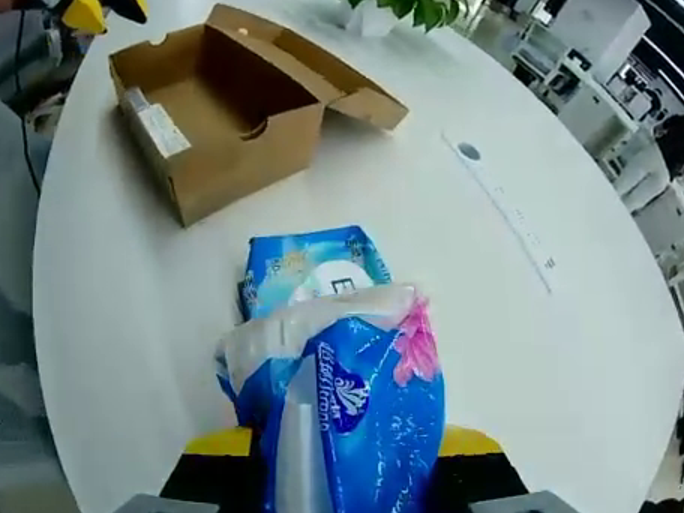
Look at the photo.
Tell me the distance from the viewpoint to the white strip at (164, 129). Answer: ~9.9 inches
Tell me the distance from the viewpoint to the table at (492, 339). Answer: ~11.7 inches
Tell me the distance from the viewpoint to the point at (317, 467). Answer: ~2.6 inches
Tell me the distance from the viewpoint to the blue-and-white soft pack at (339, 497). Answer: ~2.4 inches
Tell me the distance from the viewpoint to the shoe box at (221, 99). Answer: ~15.1 inches
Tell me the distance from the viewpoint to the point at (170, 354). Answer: ~8.7 inches
